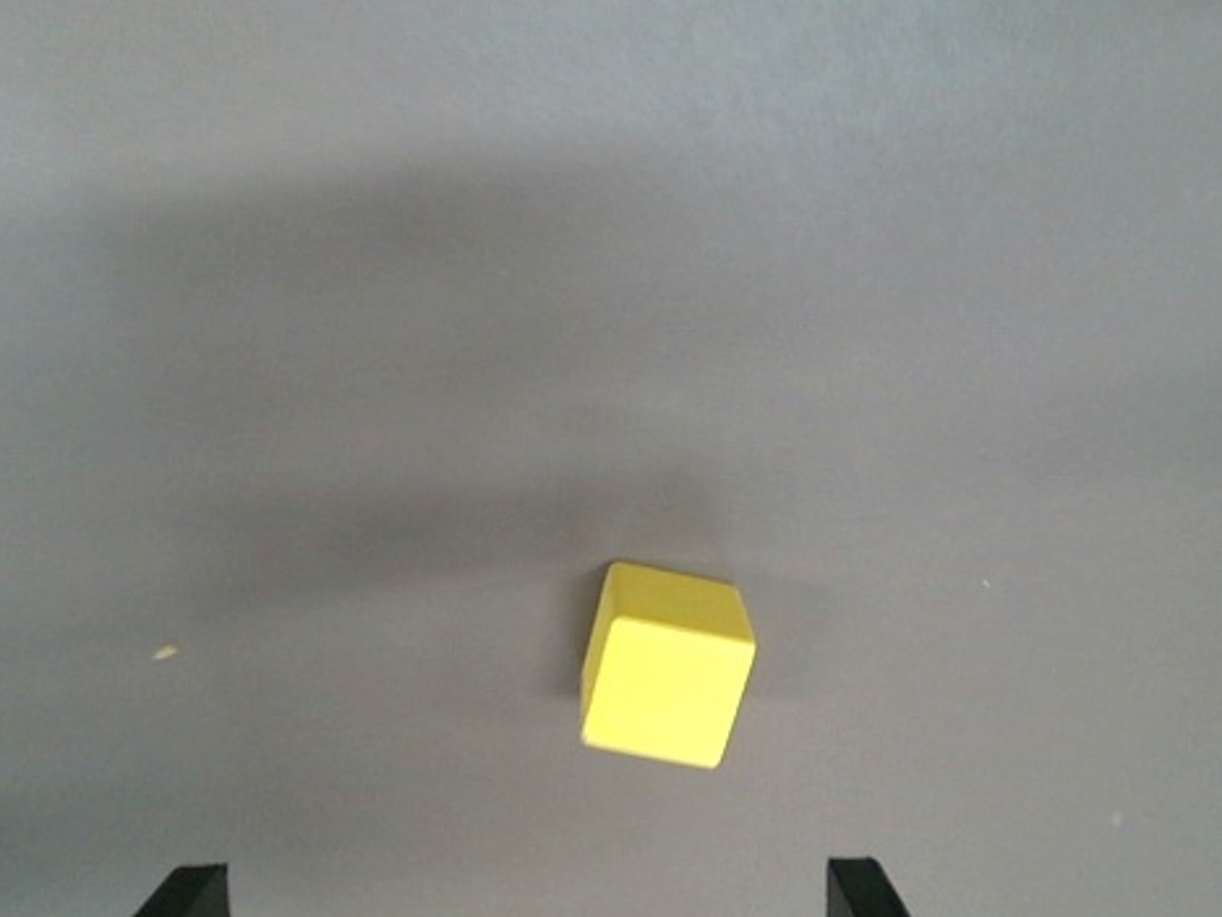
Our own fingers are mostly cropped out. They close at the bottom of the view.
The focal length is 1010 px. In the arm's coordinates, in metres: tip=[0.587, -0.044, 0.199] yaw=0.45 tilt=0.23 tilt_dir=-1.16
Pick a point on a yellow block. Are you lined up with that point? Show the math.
Yellow block: at (669, 662)
Spot straight below the gripper: (564, 477)
Error right in the image ≈ 0.035 m
Error up in the image ≈ -0.051 m
Image right, in the arm's axes = (cos(yaw), sin(yaw)) = (cos(0.45), sin(0.45)) = (0.900, 0.435)
Image up, in the arm's axes = (-sin(yaw), cos(yaw)) = (-0.435, 0.900)
Move = error right × image right + error up × image up = 0.035 × (0.900, 0.435) + (-0.051) × (-0.435, 0.900) = (0.054, -0.031) m
Target = tip + move = (0.587, -0.044) + (0.054, -0.031) = (0.641, -0.075) m
Distance to move = √(0.054² + (-0.031)²) = 0.062 m
Lined up (within 0.02 m)? 0.062 ≥ 0.02, so no
